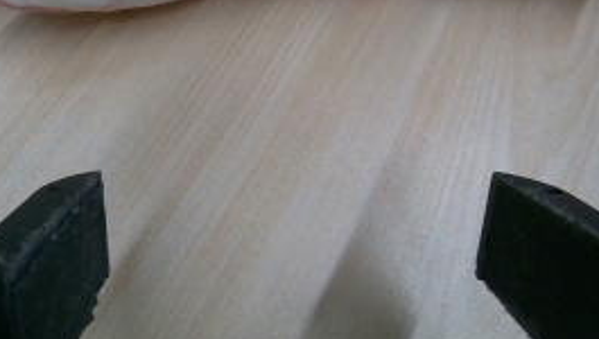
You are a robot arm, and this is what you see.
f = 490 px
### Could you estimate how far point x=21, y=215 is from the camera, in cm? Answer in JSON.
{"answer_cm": 6.9}

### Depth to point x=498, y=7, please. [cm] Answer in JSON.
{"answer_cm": 16.6}

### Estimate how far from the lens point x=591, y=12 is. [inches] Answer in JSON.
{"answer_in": 6.9}

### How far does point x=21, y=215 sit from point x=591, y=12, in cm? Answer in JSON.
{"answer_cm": 18.5}

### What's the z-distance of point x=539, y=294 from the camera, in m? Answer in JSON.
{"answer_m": 0.081}

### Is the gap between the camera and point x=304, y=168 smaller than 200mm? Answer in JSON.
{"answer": true}

